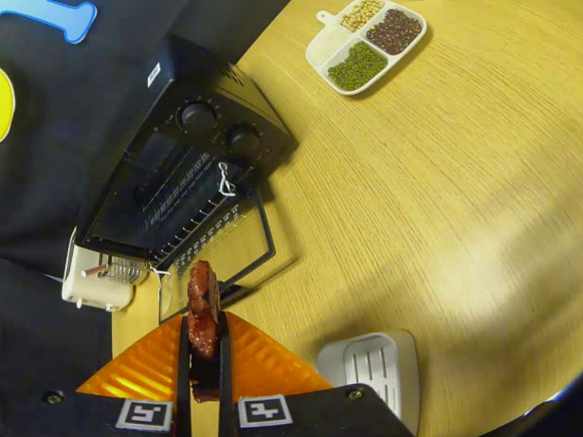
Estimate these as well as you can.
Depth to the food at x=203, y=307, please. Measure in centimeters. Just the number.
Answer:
11.3
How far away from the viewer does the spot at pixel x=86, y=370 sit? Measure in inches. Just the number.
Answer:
36.3
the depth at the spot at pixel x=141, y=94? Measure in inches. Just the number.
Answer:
12.1
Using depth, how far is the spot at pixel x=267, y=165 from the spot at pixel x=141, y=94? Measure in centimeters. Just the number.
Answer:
19.3
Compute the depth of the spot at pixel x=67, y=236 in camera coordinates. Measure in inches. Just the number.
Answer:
31.5
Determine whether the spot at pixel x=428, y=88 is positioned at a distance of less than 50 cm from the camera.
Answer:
Yes
